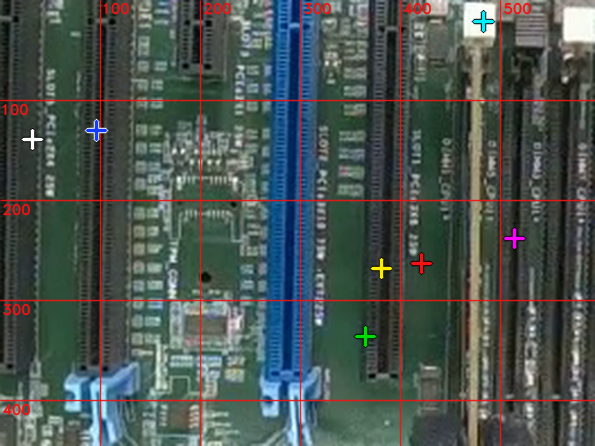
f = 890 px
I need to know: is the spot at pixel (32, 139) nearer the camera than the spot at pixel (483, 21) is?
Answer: no
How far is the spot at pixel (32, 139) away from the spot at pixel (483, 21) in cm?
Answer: 10.2
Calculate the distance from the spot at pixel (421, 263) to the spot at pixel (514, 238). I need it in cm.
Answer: 2.1
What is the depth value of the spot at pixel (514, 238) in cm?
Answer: 19.4
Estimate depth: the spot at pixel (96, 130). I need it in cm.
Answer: 19.8
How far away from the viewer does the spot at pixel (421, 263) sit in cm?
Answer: 19.8
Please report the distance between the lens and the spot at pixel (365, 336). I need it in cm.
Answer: 19.8
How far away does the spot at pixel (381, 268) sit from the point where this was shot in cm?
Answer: 19.4
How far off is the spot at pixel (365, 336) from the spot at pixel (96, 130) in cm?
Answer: 7.3
